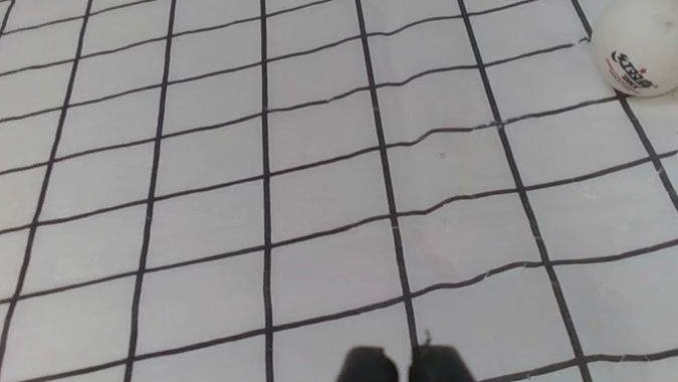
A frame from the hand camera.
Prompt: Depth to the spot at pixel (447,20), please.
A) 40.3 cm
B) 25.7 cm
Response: A)

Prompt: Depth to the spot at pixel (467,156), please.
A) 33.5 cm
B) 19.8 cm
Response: A)

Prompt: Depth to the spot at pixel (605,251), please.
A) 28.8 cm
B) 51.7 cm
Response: A)

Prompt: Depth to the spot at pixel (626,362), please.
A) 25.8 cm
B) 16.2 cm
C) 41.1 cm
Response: A)

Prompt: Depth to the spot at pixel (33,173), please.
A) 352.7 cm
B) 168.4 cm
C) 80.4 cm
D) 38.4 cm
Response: D)

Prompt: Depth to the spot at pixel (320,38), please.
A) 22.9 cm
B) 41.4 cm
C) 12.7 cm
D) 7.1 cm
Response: B)

